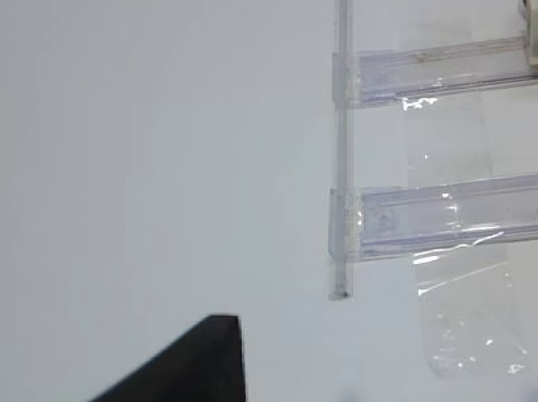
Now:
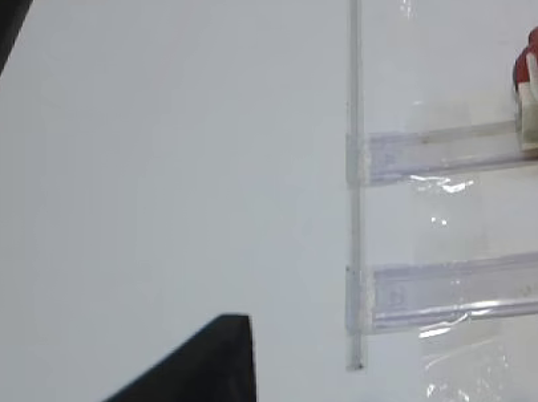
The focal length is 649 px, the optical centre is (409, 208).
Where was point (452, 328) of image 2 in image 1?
[450, 254]
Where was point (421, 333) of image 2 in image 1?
[415, 259]
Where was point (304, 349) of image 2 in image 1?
[283, 277]
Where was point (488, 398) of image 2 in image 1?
[491, 329]
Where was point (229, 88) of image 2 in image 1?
[206, 7]
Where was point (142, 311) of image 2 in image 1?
[102, 237]
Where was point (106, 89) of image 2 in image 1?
[72, 9]
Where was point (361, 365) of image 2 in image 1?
[347, 293]
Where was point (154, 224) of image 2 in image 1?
[118, 147]
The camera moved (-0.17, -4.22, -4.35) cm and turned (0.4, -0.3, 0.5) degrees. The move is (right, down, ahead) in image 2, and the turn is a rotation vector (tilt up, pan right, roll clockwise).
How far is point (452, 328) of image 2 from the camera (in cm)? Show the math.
In image 1: (450, 254)
Lens distortion: small
Corrected for the turn = (450, 254) rotated by (-0.4, 0.3, -0.5) degrees = (454, 258)
Disparity in y = 258 - 328 = -70 px
Pixels from centre = 258 - 208 = 50 px
Depth = (focal length · move down - pixels from centre · move ahead) / disparity = (649 · (-4.22) - 50 · (-4.35)) / (-70) = (-2738.78 - (-217.5)) / (-70) = -2521.28 / (-70) = 36.0 cm
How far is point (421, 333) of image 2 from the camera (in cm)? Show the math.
In image 1: (415, 259)
Lens distortion: small
Corrected for the turn = (415, 259) rotated by (-0.4, 0.3, -0.5) degrees = (419, 263)
Disparity in y = 263 - 333 = -70 px
Pixels from centre = 263 - 208 = 55 px
Depth = (focal length · move down - pixels from centre · move ahead) / disparity = (649 · (-4.22) - 55 · (-4.35)) / (-70) = (-2738.78 - (-239.25)) / (-70) = -2499.53 / (-70) = 35.7 cm
